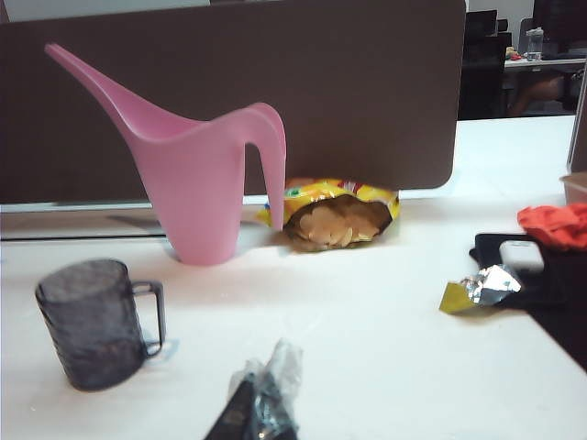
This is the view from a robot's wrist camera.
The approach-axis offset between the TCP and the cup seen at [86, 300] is twenty centimetres.
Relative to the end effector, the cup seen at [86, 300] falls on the left.
